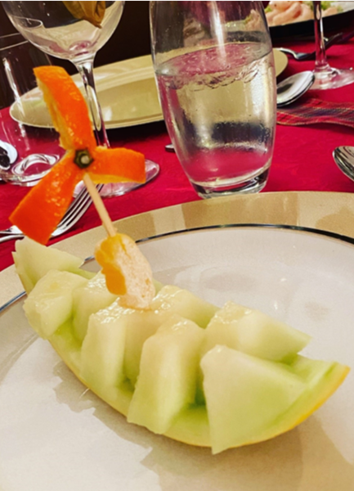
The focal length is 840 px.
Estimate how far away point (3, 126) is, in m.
0.712
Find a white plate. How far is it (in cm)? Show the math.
Position in the image: (115, 94)
Edge pixels: (12, 114), (287, 62)
Apparent size = sqrt((287 - 12)^2 + (114 - 62)^2) = 280 px
True size: about 27.8 cm
Distance = focal length * true size / apparent size = 840 * 27.8 / 280 = 83.4 cm
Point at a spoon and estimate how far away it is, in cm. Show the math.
Position in the image: (285, 92)
Edge pixels: (166, 150), (313, 77)
Apparent size = sqrt((313 - 166)^2 + (150 - 77)^2) = 164 px
True size: about 15.0 cm
Distance = focal length * true size / apparent size = 840 * 15.0 / 164 = 76.8 cm
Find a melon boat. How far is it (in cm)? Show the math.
Position in the image: (176, 356)
Edge pixels: (19, 275), (313, 410)
Apparent size = sqrt((313 - 19)^2 + (410 - 275)^2) = 324 px
True size: about 14.2 cm
Distance = focal length * true size / apparent size = 840 * 14.2 / 324 = 36.8 cm
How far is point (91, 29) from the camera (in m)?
0.607
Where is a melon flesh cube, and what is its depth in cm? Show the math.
Position in the image: (167, 375)
Edge pixels: (149, 429), (185, 319)
Apparent size = sqrt((185 - 149)^2 + (429 - 319)^2) = 116 px
True size: about 5.0 cm
Distance = focal length * true size / apparent size = 840 * 5.0 / 116 = 36.2 cm
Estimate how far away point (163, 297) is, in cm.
40.2
